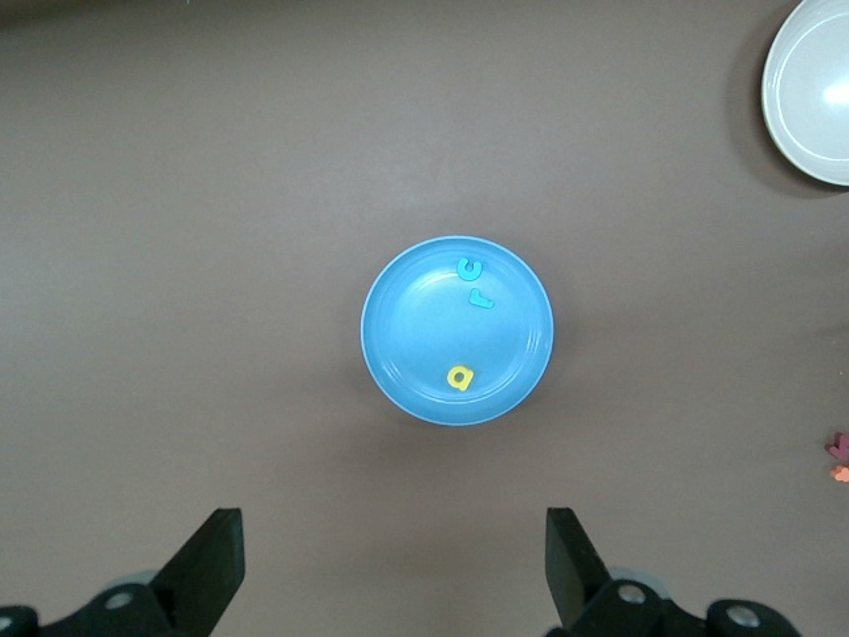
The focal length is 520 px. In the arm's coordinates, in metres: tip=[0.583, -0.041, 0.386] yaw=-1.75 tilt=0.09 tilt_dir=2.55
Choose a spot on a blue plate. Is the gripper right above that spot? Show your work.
Blue plate: at (458, 321)
Where the gripper would land: (431, 321)
Gap right in the picture ≈ 0.029 m
Gap up in the picture ≈ -0.001 m
Picture right, in the arm's axes = (cos(yaw), sin(yaw)) = (cos(-1.75), sin(-1.75)) = (-0.178, -0.984)
Picture up, in the arm's axes = (-sin(yaw), cos(yaw)) = (0.984, -0.178)
Move = gap right · picture right + gap up · picture up = 0.029 · (-0.178, -0.984) + (-0.001) · (0.984, -0.178) = (-0.006, -0.028) m
Goal = tip + move = (0.583, -0.041) + (-0.006, -0.028) = (0.577, -0.069) m
Distance to move = √((-0.006)² + (-0.028)²) = 0.029 m
Lined up (within 0.02 m)? 0.029 ≥ 0.02, so no
